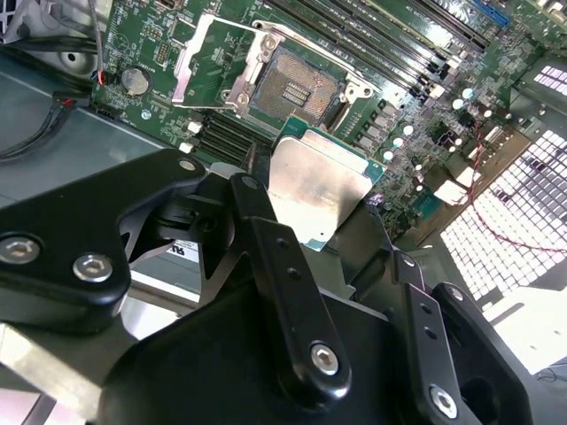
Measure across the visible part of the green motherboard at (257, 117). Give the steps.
True span ~ 31.4 cm
Edges: (116, 117), (506, 117)
Apparent span = 506 - 116 = 390 px
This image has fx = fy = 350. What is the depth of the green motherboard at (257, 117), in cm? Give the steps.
Distance from the camera = focal length * true span / apparent span = 350 * 31.4 / 390 = 28.2 cm
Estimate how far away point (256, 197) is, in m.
0.105
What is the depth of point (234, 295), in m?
0.075
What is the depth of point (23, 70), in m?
0.277
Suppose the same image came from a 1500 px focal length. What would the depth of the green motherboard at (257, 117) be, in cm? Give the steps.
Distance from the camera = focal length * true span / apparent span = 1500 * 31.4 / 390 = 120.8 cm
